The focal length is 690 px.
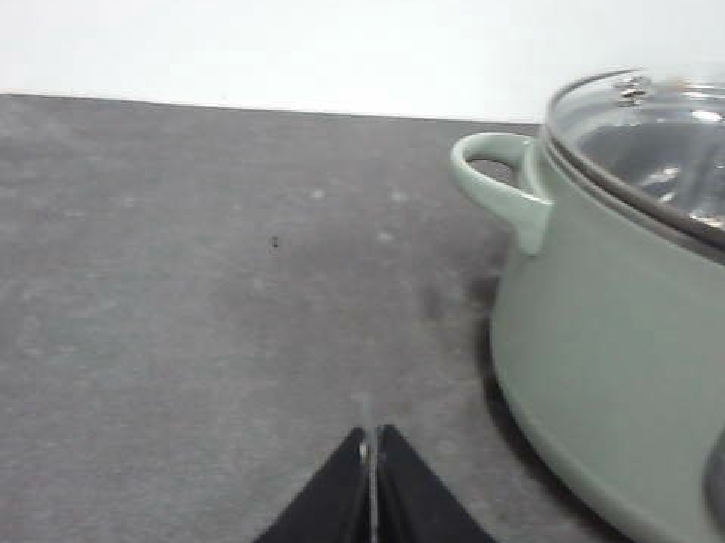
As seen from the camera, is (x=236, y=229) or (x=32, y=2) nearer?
(x=236, y=229)

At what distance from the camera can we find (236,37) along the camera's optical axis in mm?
694

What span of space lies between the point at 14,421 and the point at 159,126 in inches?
15.97

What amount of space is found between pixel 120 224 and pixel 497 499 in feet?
1.071

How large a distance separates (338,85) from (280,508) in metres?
0.531

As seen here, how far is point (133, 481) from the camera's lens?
0.291 m

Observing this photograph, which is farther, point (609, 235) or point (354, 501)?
point (609, 235)

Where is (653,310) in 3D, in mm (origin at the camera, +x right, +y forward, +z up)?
(93, 217, -13)

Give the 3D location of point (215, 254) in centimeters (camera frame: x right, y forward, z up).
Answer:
(-9.8, 46.1, 1.1)

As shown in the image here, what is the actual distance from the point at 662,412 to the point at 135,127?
56.4 cm

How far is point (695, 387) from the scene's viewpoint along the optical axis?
0.691ft

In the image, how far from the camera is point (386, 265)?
0.463 metres

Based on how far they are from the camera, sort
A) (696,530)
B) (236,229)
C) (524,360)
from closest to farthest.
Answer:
1. (696,530)
2. (524,360)
3. (236,229)

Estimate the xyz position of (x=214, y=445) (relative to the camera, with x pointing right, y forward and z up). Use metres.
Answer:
(-0.067, 0.311, -0.078)

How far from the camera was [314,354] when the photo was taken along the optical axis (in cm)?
37.3

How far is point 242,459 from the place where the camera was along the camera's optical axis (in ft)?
1.002

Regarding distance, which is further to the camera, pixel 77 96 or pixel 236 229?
pixel 77 96

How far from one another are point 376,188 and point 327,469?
0.479 m

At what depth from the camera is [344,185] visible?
1.891 feet

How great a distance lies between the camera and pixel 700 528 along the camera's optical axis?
0.742 feet

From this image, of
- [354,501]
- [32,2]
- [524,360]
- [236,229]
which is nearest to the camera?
[354,501]

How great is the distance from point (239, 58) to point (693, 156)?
1.582 feet

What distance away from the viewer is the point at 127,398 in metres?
0.336
